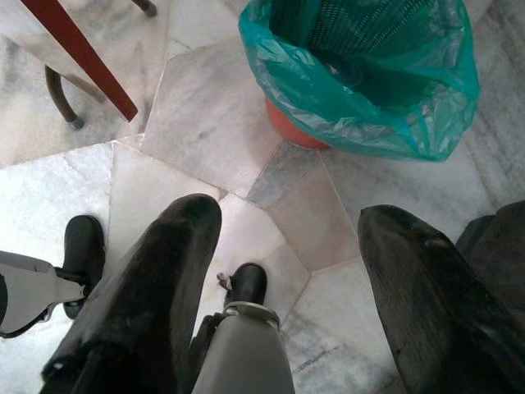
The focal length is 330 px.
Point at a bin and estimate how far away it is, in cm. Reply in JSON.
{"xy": [361, 74], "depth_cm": 60.9}
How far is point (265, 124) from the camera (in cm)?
66.7
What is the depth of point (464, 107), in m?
0.375
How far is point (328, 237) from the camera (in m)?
0.650
